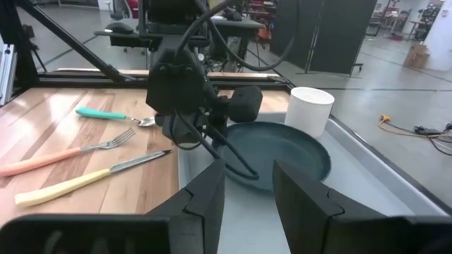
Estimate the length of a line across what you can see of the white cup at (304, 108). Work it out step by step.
Physical size ~ 8.1 cm
Opposite edges: (288, 103), (328, 117)
Apparent size = sqrt((328 - 288)**2 + (117 - 103)**2) = 42 px
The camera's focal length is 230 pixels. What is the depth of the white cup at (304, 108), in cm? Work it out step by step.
Depth = focal length * physical size / apparent size = 230 * 8.1 / 42 = 44.4 cm
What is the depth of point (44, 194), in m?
0.294
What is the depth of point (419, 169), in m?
1.932
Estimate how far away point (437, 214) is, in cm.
31.3
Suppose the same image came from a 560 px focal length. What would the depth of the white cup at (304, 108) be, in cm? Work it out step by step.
Depth = focal length * physical size / apparent size = 560 * 8.1 / 42 = 108.0 cm
